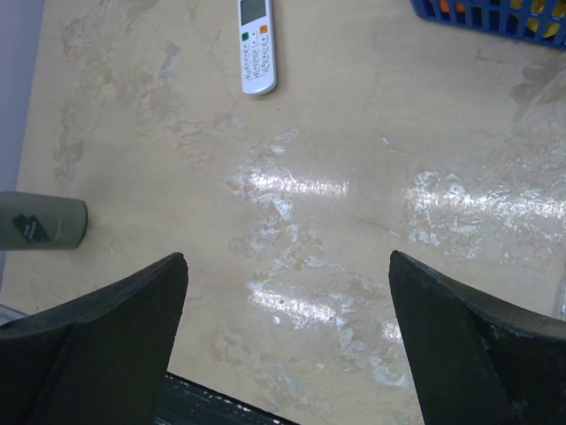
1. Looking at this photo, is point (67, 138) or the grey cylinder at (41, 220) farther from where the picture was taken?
point (67, 138)
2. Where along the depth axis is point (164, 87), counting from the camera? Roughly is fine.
I'd say 51 centimeters.
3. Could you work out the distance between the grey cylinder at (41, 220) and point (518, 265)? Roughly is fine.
About 59 centimeters, straight-line.
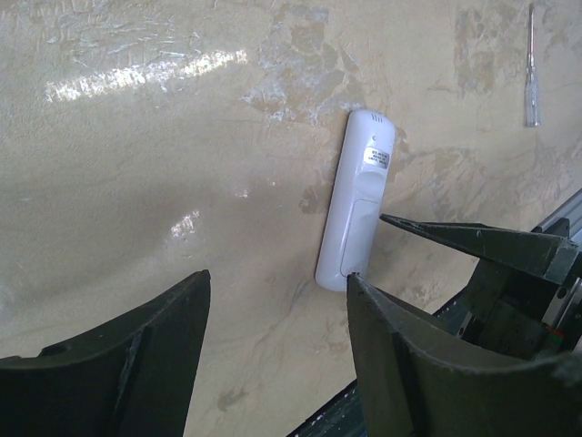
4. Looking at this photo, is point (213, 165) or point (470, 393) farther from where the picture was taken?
point (213, 165)
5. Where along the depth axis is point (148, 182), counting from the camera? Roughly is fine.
I'd say 20 centimeters.
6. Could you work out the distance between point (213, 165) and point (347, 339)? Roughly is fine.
About 20 centimeters, straight-line.
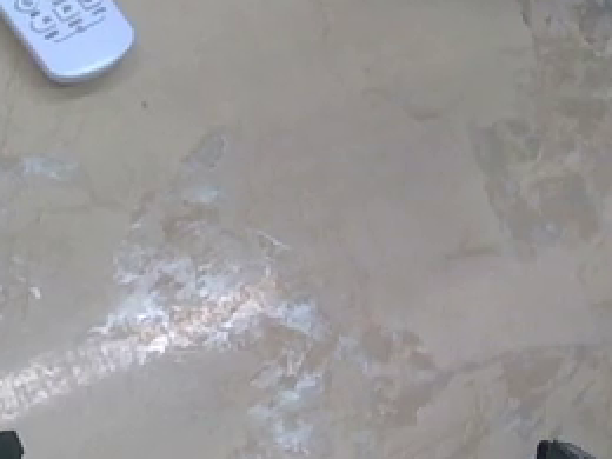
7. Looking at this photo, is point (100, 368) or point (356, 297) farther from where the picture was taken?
point (356, 297)
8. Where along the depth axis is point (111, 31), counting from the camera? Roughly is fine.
I'd say 42 centimeters.
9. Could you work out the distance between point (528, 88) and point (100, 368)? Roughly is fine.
About 31 centimeters, straight-line.
